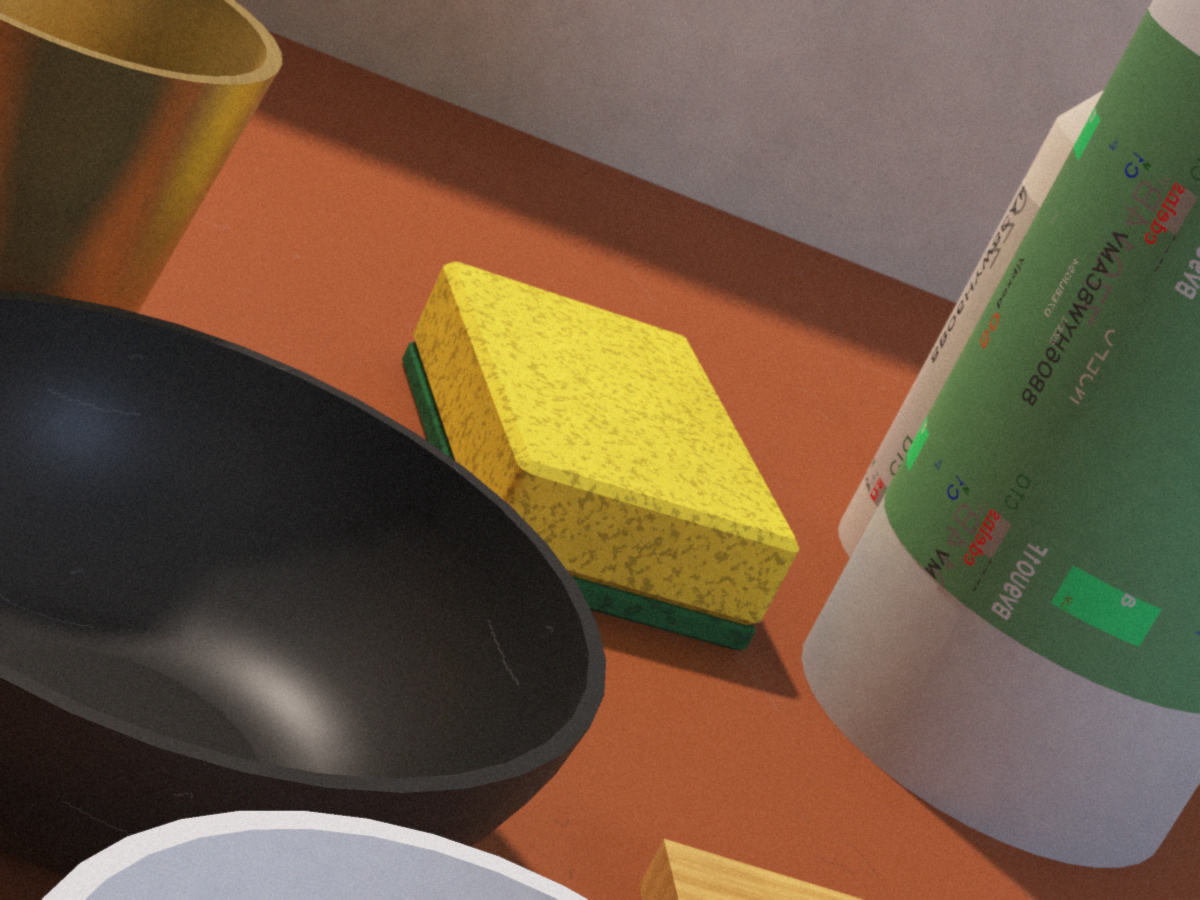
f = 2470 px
Compute the norm of the vector from the surface at (102, 874) to the sponge seen at (603, 452). In mm, please. -> That's roughly 282 mm.
How far does the surface at (329, 608) lie from the point of view of this shot in mm? -> The camera is 428 mm from the surface at (329, 608).
How much is the distance from the surface at (979, 527) to the surface at (369, 584) in mm? -> About 131 mm.
How far is the sponge seen at (603, 452) from where the picture was taken in mm? -> The camera is 514 mm from the sponge seen at (603, 452).
How much is the distance from the surface at (578, 647) to the surface at (359, 668) in mm? -> I get 48 mm.
which one is more distant the surface at (578, 647) or the surface at (979, 527) -> That's the surface at (979, 527).
Which sits in front relative to the camera, the surface at (102, 874) or the surface at (149, 362)? -> It looks like the surface at (102, 874) is nearer.
